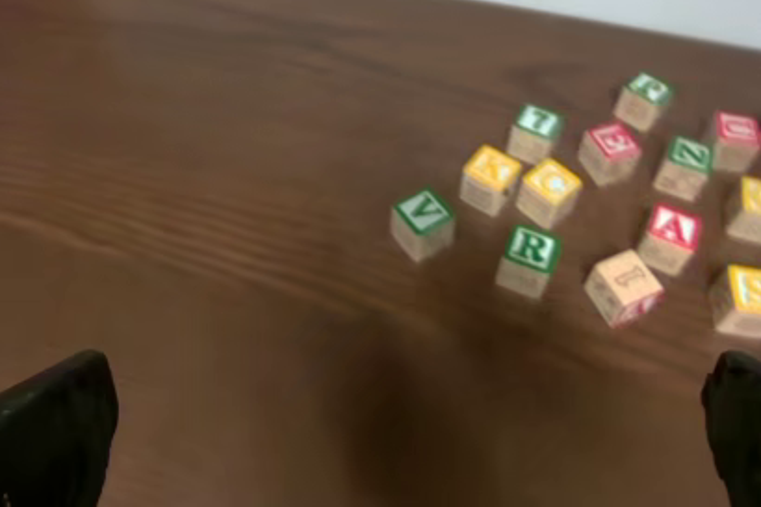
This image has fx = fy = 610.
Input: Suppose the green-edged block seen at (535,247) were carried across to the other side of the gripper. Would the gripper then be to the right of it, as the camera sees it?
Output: yes
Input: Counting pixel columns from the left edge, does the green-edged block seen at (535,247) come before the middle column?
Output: no
